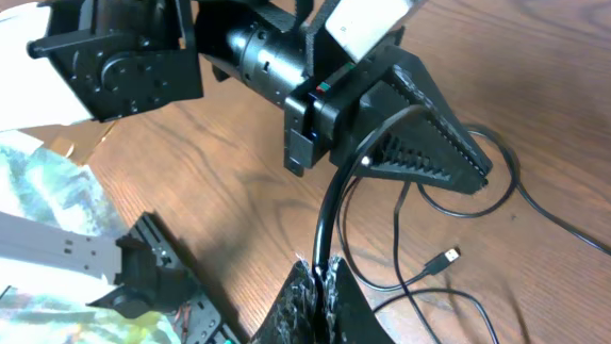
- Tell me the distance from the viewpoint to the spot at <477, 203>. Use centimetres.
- 41.5 centimetres
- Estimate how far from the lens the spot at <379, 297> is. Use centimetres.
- 42.4 centimetres
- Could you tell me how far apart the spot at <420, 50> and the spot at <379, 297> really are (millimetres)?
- 385 millimetres
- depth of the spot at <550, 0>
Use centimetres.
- 48.0 centimetres
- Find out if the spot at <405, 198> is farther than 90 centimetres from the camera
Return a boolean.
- False
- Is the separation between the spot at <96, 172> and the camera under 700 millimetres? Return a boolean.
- False
